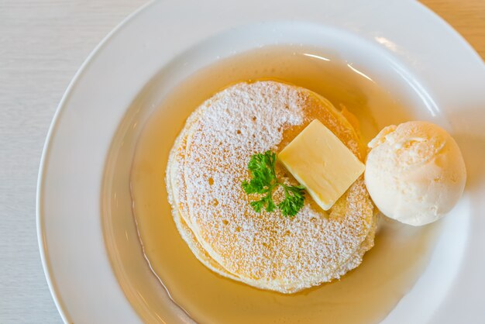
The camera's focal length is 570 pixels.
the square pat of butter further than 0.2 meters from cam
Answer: yep
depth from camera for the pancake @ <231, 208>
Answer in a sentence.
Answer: The z-distance from the camera to the pancake @ <231, 208> is 0.297 meters.
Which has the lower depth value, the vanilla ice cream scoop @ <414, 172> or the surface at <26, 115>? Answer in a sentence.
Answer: Of the two, the vanilla ice cream scoop @ <414, 172> and the surface at <26, 115>, the one nearest the camera is the vanilla ice cream scoop @ <414, 172>.
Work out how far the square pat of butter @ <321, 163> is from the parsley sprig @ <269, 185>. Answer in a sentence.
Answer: The vector from the square pat of butter @ <321, 163> to the parsley sprig @ <269, 185> has a length of 0.029 meters.
